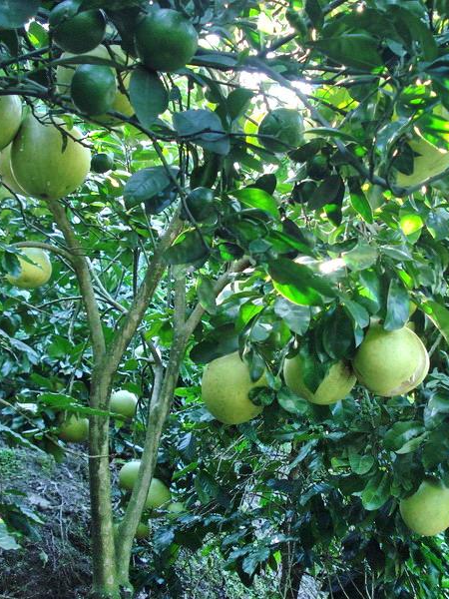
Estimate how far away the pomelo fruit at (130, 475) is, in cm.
345.7
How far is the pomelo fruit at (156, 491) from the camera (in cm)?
361.1
